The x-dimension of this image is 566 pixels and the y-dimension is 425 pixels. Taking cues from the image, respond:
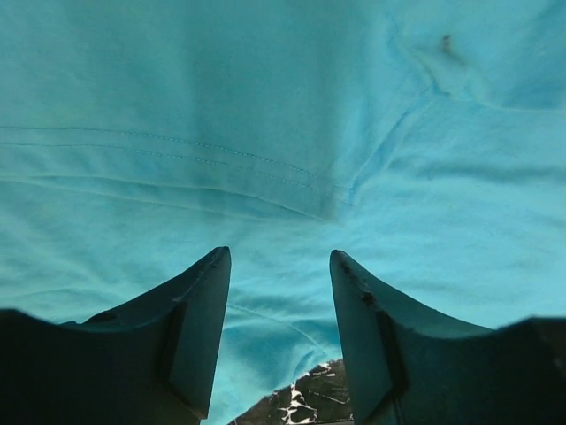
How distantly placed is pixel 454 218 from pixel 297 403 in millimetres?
179

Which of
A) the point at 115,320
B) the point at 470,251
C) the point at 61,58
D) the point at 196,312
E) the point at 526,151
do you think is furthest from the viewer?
the point at 470,251

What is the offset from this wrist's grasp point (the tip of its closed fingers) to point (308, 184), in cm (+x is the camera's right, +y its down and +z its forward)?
(1.3, -3.4, 1.4)

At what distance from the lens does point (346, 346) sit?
11.9cm

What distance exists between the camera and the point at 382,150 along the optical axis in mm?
160

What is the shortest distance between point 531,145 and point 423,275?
0.090 metres

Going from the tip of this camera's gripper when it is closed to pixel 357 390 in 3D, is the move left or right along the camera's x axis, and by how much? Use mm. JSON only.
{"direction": "right", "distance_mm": 23}

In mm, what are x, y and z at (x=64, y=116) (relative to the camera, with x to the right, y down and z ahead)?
(-85, -38, 131)

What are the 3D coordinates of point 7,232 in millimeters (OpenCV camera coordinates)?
(-124, 7, 153)

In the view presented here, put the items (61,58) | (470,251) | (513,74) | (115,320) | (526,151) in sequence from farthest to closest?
(470,251) > (526,151) > (513,74) > (61,58) > (115,320)

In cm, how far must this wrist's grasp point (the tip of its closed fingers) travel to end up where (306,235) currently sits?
3.4

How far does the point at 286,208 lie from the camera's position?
16.8 centimetres

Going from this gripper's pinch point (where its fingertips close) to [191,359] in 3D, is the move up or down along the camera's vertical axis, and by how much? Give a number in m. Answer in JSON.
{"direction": "down", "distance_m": 0.020}

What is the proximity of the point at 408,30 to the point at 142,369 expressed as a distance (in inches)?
5.55

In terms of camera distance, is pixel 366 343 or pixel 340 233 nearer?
pixel 366 343

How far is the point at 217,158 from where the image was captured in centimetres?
15.0

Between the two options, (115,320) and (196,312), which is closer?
(115,320)

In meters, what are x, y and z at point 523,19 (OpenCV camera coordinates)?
(0.096, -0.078, 0.136)

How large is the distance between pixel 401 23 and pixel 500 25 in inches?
1.69

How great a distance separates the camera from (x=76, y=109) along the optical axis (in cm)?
13.0

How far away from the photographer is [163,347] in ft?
0.238

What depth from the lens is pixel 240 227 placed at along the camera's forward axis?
0.559 feet

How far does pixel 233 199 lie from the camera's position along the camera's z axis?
0.531ft

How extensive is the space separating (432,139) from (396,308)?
0.342 feet

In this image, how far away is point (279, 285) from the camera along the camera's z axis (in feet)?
0.638

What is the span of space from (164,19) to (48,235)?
4.28 inches

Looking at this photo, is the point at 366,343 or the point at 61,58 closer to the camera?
the point at 366,343
